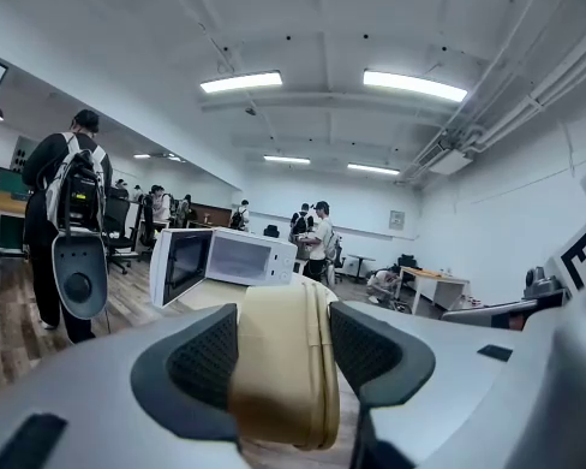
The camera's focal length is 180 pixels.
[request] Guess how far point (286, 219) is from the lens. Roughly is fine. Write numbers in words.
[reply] five hundred fifty centimetres
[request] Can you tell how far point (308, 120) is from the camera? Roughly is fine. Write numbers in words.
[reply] three hundred forty centimetres
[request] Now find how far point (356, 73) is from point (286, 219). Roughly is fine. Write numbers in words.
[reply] four hundred twelve centimetres
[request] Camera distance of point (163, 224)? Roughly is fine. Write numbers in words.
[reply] three hundred twenty-one centimetres
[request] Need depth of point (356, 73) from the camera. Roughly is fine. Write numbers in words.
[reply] two hundred one centimetres
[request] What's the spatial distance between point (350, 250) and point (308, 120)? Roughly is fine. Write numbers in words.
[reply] three hundred sixty-two centimetres
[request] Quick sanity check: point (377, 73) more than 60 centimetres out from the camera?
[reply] yep
